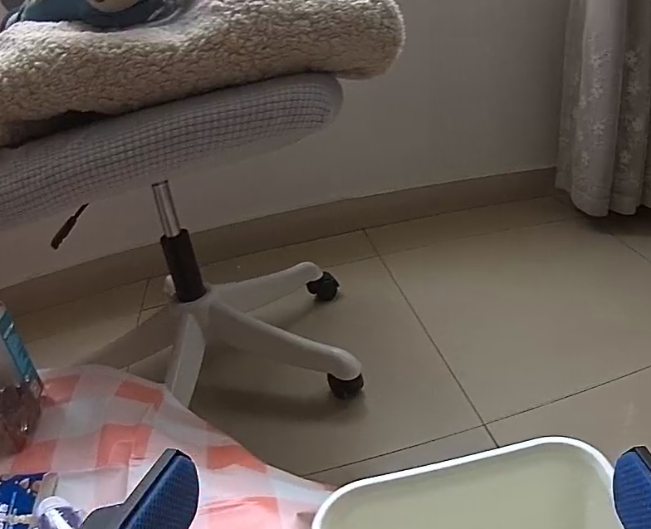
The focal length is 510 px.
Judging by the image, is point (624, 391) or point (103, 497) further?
point (624, 391)

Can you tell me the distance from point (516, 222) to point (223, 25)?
1.03 metres

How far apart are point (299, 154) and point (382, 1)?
0.75 meters

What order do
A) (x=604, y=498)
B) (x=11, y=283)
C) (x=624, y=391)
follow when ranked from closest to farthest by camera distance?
(x=604, y=498)
(x=624, y=391)
(x=11, y=283)

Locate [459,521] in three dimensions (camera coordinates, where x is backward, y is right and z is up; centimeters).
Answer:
(-36.0, 10.2, -20.4)

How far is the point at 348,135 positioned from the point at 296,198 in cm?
20.9

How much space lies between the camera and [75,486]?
0.39 metres

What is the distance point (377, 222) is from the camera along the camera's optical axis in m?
1.38

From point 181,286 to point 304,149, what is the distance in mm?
580

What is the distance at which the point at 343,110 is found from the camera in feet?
4.09

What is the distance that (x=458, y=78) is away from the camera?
1251 mm

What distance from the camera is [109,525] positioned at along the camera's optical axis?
0.266ft

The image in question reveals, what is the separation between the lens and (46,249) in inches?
49.02

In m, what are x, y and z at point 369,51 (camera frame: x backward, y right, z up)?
(-0.560, 0.044, 0.249)

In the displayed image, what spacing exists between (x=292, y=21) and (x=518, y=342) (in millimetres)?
665

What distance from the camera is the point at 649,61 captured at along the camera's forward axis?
0.98m

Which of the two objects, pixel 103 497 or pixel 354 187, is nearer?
pixel 103 497

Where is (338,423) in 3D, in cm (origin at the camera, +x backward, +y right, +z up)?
(-76.7, 1.6, -24.5)

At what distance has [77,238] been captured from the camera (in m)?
1.26

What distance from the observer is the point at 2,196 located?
17.32 inches

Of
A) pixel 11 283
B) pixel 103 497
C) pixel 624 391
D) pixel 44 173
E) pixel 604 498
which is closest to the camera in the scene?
pixel 604 498

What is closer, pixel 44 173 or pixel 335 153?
pixel 44 173

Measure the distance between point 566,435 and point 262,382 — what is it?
514 mm
